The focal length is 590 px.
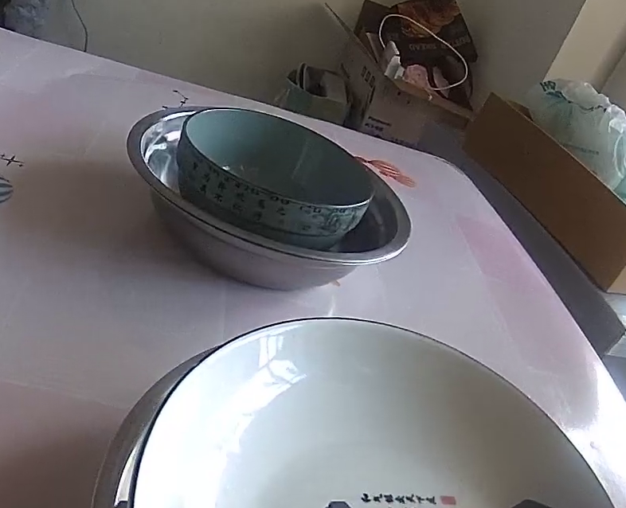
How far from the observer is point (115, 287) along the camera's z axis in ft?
0.919

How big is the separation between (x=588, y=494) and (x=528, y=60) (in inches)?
57.13

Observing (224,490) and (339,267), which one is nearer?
(224,490)

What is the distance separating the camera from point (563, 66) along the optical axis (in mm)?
1347

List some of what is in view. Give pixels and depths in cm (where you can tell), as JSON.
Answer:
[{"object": "steel plate", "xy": [113, 470], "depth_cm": 14.4}, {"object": "steel bowl", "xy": [268, 248], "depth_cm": 27.9}, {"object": "white plate", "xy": [356, 478], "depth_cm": 18.6}, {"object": "teal bowl", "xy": [276, 176]}]

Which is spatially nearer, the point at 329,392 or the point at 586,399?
the point at 329,392

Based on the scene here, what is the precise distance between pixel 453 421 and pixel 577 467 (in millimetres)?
52

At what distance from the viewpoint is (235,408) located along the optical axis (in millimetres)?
176

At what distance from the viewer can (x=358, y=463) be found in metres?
0.191

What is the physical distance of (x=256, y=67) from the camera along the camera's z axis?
6.022 ft

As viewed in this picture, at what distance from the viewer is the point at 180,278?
0.305m

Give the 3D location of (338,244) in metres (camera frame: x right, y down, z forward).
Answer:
(0.015, -0.006, 0.347)

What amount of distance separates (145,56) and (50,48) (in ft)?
4.373

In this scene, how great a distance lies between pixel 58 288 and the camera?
0.263 m

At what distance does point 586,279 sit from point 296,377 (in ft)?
2.376

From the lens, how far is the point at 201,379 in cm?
16.7

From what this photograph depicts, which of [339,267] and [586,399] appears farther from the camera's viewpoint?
[586,399]

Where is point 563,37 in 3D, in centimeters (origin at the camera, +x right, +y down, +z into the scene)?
(62.0, -55.6, 131.0)
